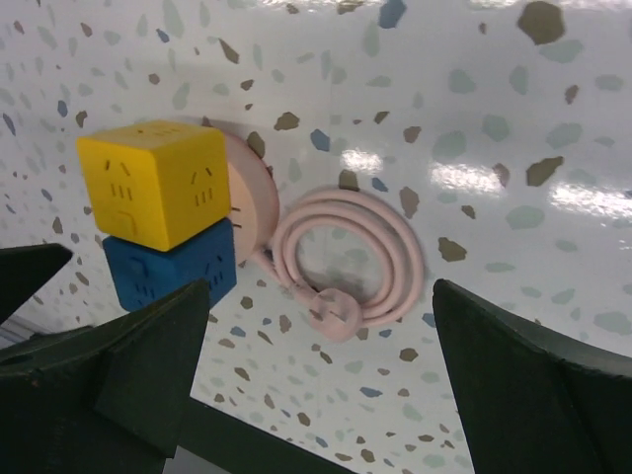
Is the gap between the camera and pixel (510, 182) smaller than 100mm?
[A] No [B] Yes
A
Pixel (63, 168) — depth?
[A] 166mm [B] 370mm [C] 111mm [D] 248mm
B
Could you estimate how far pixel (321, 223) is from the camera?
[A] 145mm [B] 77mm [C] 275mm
C
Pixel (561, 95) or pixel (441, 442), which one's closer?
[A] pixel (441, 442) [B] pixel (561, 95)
B
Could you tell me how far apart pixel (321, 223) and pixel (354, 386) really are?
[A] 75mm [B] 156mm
B
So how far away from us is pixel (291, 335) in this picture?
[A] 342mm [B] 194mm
A
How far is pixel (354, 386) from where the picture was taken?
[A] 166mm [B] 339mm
B
